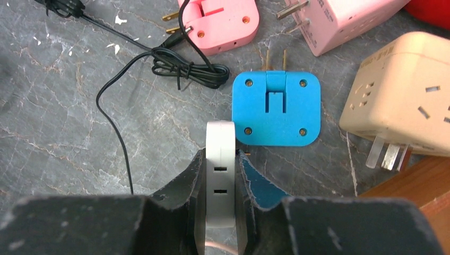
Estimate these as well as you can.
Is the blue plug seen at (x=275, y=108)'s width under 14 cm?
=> Yes
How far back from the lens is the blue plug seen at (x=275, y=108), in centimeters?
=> 16.8 cm
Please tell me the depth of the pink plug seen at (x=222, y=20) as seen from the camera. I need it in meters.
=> 0.173 m
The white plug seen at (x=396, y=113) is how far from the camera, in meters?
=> 0.124 m
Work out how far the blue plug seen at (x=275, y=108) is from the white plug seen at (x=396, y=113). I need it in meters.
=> 0.071 m
